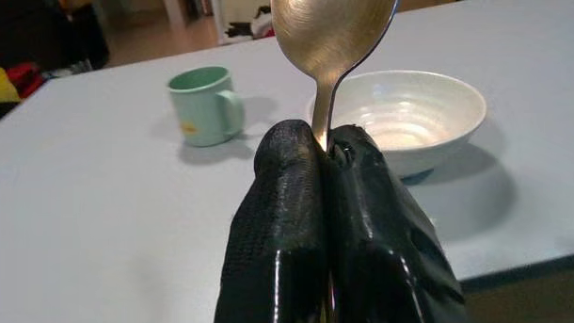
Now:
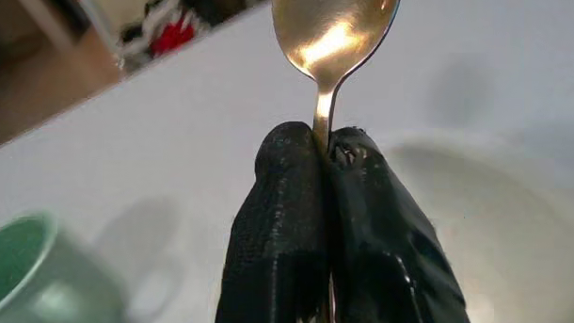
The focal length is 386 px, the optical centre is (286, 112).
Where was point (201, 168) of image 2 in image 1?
[285, 89]
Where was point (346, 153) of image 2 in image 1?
on the gripper
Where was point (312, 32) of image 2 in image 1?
moved
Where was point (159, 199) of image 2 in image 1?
[254, 98]
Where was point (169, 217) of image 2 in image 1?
[259, 106]
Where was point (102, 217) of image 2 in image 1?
hidden
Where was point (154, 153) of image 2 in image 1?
[255, 79]
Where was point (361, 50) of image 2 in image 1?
moved
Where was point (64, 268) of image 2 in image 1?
[209, 92]
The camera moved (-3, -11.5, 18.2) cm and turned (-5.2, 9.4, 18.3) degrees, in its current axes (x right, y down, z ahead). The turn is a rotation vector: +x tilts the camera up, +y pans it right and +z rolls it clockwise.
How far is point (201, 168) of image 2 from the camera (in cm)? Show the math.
Same point in image 1: (285, 89)
Lens distortion: small
Corrected for the turn = (285, 89) rotated by (5.2, -9.4, -18.3) degrees = (209, 65)
Disparity in y = 65 - 168 = -103 px
Pixels from centre = 65 - 112 = -47 px
Depth = (focal length * move down - pixels from centre * move ahead) / disparity = (386 * (-11.5) - (-47) * 18.2) / (-103) = (-4439 - (-855.4)) / (-103) = -3583.6 / (-103) = 34.8 cm
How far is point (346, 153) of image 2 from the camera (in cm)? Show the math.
Same point in image 1: it moves with the camera, so can't triangulate
Estimated depth ~ 8.0 cm
